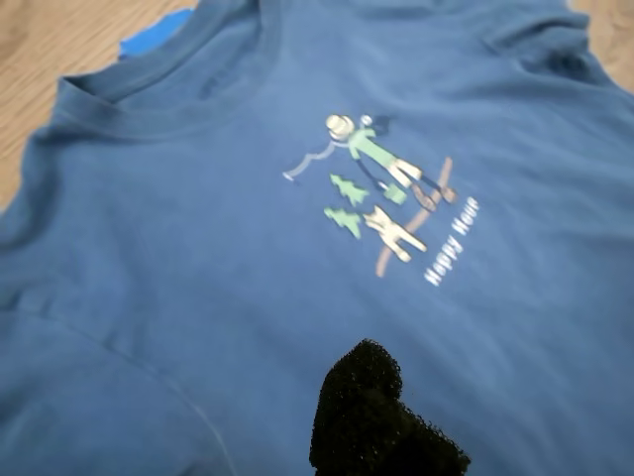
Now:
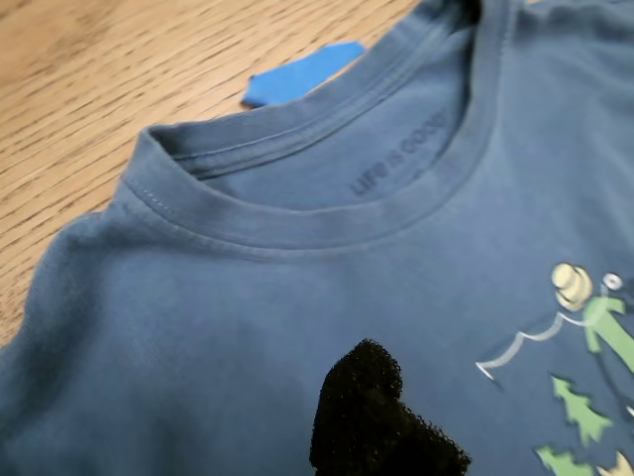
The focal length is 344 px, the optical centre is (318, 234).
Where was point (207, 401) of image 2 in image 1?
[129, 210]
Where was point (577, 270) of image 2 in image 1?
[343, 117]
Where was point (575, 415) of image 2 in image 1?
[344, 191]
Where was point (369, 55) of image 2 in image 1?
[194, 15]
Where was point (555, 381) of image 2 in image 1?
[332, 176]
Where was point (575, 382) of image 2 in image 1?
[344, 175]
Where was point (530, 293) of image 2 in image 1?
[314, 133]
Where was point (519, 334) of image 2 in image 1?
[307, 155]
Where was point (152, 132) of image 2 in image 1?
[65, 80]
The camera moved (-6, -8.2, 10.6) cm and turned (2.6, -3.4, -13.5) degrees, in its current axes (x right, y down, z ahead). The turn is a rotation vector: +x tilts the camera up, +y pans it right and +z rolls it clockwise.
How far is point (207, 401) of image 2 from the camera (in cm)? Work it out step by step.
Match in image 1: (129, 210)
Lens distortion: small
Without the rotation = (129, 210) rotated by (-2.6, 3.4, 13.5) degrees = (164, 186)
Parallax in y = 186 - 401 = -215 px
Pixels from centre = 186 - 234 = -48 px
Depth = (focal length * move down - pixels from centre * move ahead) / parallax = (344 * (-8.2) - (-48) * 10.6) / (-215) = (-2820.8 - (-508.8)) / (-215) = -2312 / (-215) = 10.8 cm
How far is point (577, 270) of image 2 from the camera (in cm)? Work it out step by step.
Match in image 1: (343, 117)
Lens distortion: small
Without the rotation = (343, 117) rotated by (-2.6, 3.4, 13.5) degrees = (388, 144)
Parallax in x = 388 - 577 = -189 px
Pixels from centre = 388 - 318 = 70 px
Depth = (focal length * move right - pixels from centre * move ahead) / parallax = (344 * (-6) - 70 * 10.6) / (-189) = (-2064 - 742) / (-189) = -2806 / (-189) = 14.8 cm
